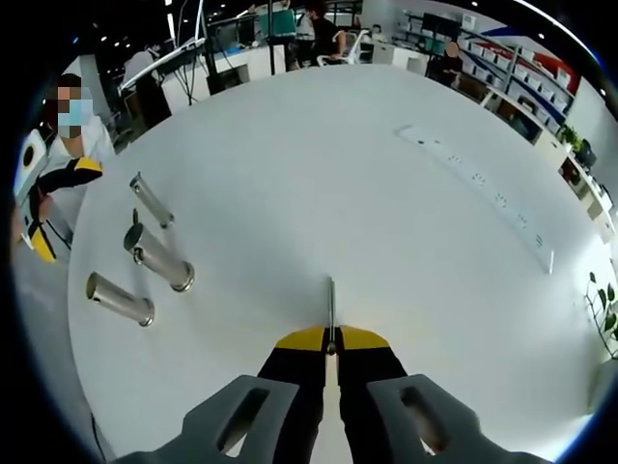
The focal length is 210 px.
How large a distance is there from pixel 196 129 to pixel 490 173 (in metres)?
0.496

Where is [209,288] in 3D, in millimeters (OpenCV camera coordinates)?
(-87, 40, 137)

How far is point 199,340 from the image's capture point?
11.5 centimetres

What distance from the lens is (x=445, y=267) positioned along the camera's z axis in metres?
0.147

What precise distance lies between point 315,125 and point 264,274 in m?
0.220

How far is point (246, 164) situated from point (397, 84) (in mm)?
498

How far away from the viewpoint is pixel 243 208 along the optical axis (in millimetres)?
178

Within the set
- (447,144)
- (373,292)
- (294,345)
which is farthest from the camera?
(447,144)

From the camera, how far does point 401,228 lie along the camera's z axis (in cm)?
16.7

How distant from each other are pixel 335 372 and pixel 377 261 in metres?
0.086

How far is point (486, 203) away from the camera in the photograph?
18.9 centimetres

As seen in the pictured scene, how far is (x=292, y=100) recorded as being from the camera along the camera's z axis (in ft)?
1.051

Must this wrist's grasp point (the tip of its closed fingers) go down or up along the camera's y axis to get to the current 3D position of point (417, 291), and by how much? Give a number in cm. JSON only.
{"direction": "up", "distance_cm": 2.0}

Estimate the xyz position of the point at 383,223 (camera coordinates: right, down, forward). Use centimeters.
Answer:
(5.3, -1.0, 16.9)

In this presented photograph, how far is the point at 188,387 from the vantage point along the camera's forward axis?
0.307 feet

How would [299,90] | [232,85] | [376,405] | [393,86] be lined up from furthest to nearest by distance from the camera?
[232,85]
[393,86]
[299,90]
[376,405]

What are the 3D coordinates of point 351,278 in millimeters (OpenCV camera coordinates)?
(21, 31, 144)

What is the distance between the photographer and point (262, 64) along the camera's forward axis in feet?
4.358

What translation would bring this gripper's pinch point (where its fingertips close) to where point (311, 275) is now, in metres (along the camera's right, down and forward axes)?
(-0.011, -0.033, 0.019)

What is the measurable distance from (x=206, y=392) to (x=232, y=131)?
318 mm

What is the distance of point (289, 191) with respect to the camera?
0.616 feet

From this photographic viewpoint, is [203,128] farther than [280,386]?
Yes

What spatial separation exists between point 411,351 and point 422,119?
36.3 cm

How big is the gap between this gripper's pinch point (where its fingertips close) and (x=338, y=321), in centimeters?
0.9

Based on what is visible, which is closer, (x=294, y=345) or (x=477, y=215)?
(x=294, y=345)

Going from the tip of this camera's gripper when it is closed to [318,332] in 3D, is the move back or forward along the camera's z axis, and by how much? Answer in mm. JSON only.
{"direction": "back", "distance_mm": 26}

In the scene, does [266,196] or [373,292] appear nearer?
[373,292]
